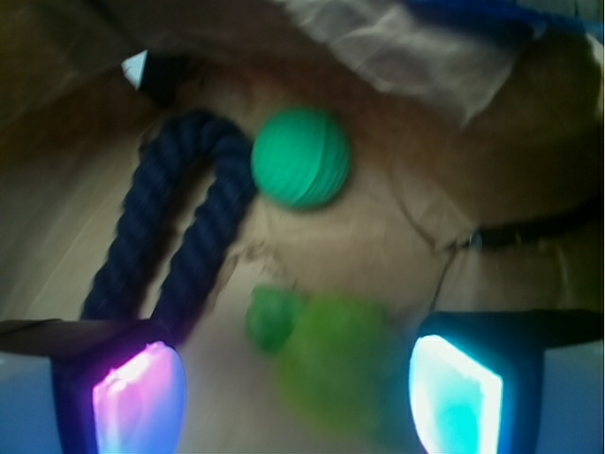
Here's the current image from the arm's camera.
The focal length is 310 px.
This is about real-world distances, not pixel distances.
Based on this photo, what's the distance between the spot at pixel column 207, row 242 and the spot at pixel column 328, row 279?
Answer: They're about 53 millimetres apart.
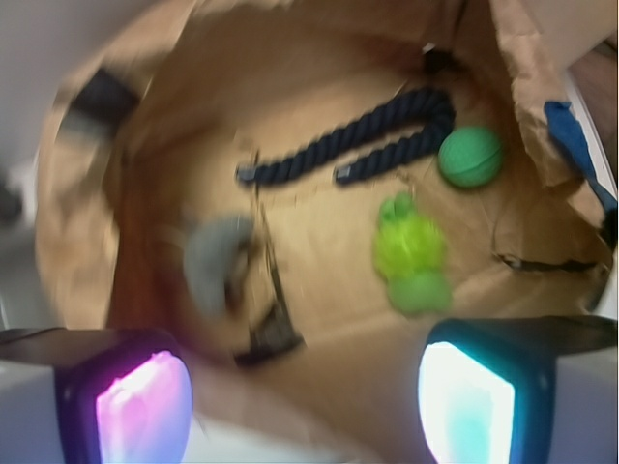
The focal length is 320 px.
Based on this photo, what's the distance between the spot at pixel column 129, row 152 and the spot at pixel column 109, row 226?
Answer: They're about 102 millimetres apart.
